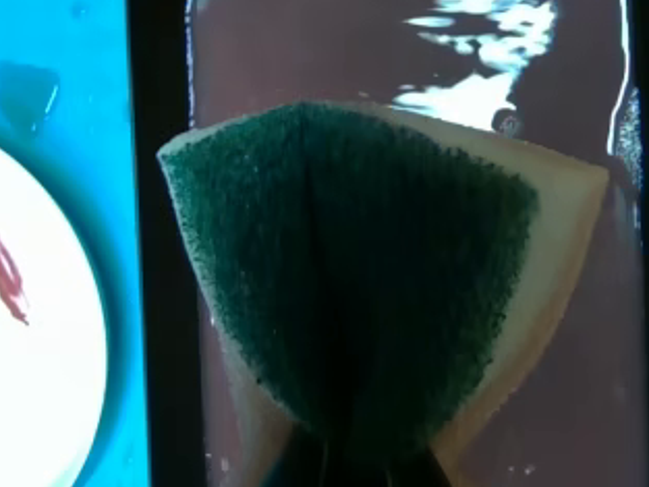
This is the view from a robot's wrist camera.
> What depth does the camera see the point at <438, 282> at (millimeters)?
About 76 mm
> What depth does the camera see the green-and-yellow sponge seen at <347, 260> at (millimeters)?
About 77 mm
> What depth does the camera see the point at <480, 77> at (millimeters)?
About 249 mm
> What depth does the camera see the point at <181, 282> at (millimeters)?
About 260 mm
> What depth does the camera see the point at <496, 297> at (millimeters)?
About 75 mm
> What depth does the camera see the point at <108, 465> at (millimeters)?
About 285 mm
